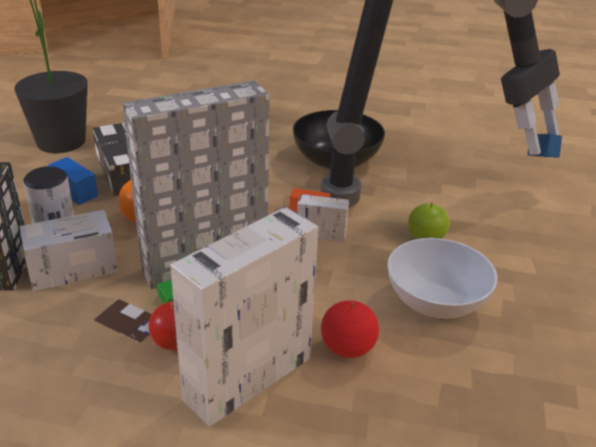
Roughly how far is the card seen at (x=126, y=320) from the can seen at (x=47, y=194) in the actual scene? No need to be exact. About 239 mm
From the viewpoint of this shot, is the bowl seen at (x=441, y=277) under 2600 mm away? Yes
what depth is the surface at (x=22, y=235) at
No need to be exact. About 1027 mm
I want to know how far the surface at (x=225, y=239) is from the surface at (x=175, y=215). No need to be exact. About 227 mm
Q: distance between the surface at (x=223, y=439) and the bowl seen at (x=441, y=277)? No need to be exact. About 434 mm
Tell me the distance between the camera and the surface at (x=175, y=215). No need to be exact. About 1004 mm
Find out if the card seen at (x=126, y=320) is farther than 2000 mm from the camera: No
